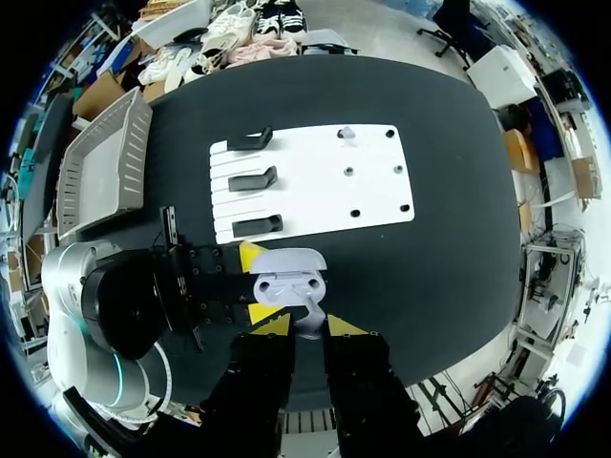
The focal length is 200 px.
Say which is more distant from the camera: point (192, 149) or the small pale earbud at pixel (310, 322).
point (192, 149)
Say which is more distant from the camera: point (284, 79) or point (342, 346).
point (284, 79)
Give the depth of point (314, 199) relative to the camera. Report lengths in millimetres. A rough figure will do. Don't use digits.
two hundred seventy-three millimetres
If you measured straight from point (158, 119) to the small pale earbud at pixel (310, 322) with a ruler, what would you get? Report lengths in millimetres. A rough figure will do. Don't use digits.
four hundred thirty-nine millimetres
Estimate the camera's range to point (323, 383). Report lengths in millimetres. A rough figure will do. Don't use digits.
three hundred two millimetres
